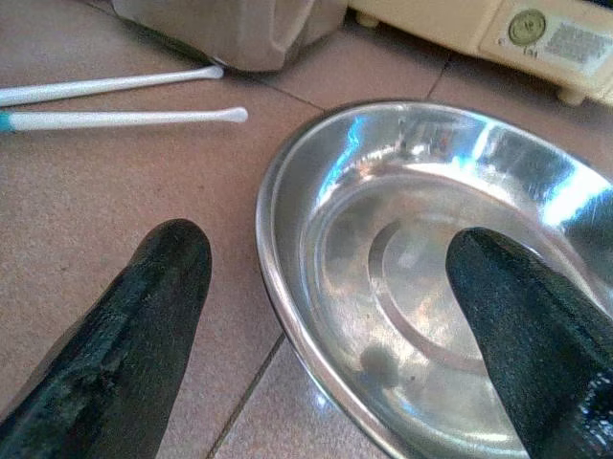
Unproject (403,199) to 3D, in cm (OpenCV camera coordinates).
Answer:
(4.6, -1.5, 18.6)

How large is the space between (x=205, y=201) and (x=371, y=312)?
0.275 ft

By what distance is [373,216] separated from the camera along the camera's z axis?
6.97 inches

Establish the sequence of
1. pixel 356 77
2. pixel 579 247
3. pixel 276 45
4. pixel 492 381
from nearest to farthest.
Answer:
1. pixel 492 381
2. pixel 579 247
3. pixel 276 45
4. pixel 356 77

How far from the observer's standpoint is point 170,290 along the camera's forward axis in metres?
0.074

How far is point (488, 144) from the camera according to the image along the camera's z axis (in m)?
0.188

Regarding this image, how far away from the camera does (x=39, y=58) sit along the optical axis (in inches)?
8.13

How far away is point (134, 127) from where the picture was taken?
18.5cm

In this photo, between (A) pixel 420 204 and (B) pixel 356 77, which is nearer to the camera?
(A) pixel 420 204

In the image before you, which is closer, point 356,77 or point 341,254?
point 341,254

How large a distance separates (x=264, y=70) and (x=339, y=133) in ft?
0.246

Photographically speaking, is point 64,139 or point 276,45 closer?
point 64,139

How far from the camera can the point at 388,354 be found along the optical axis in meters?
0.136

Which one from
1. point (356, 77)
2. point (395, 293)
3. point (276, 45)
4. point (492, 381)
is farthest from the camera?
point (356, 77)

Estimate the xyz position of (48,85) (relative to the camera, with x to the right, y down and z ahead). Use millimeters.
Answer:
(-126, -70, 184)

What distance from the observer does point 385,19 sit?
0.855 ft

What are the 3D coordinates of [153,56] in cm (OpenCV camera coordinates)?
(-9.2, -10.2, 22.3)

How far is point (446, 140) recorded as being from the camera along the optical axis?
18.8 centimetres

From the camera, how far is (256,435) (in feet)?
0.374

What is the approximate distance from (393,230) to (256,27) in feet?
0.398

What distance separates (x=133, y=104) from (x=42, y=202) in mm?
70

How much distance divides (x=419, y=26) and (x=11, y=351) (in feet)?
0.903

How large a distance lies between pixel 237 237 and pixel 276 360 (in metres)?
0.053
